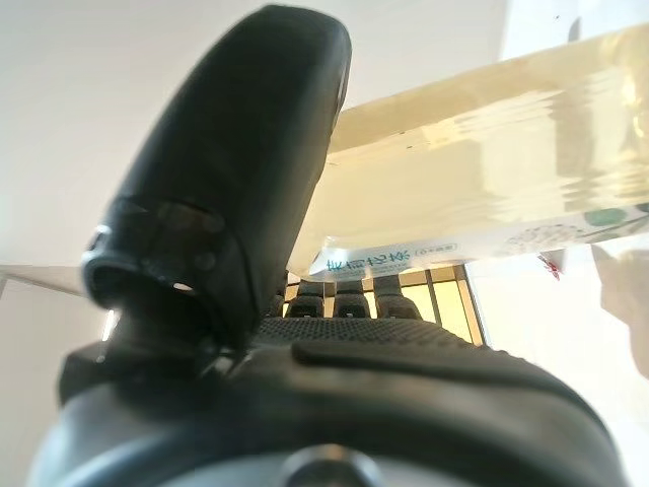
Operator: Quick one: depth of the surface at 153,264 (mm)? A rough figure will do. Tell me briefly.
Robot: Maybe 48 mm.
